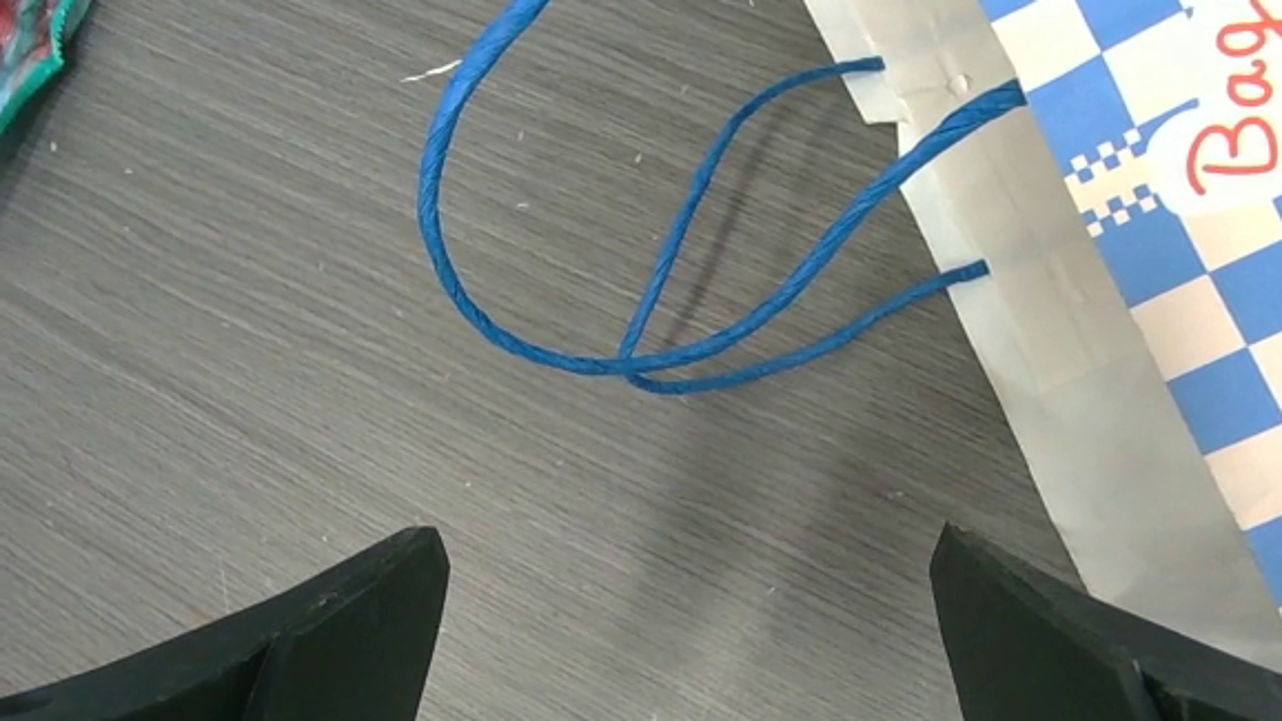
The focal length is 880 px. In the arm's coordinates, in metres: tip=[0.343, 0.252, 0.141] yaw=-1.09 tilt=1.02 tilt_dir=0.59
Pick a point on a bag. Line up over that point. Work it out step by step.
Bag: at (1194, 318)
Spot straight below the gripper: (763, 554)
Error right in the image: about 0.080 m
Error up in the image: about 0.034 m
Image right, in the arm's axes = (cos(yaw), sin(yaw)) = (cos(-1.09), sin(-1.09)) = (0.462, -0.887)
Image up, in the arm's axes = (-sin(yaw), cos(yaw)) = (0.887, 0.462)
Move = error right * image right + error up * image up = 0.080 * (0.462, -0.887) + 0.034 * (0.887, 0.462) = (0.067, -0.055) m
Target = tip + move = (0.343, 0.252) + (0.067, -0.055) = (0.410, 0.197) m
Length of the move = sqrt(0.067^2 + (-0.055)^2) = 0.087 m
Lined up to begin with (within 0.02 m)? 0.087 >= 0.02, so no
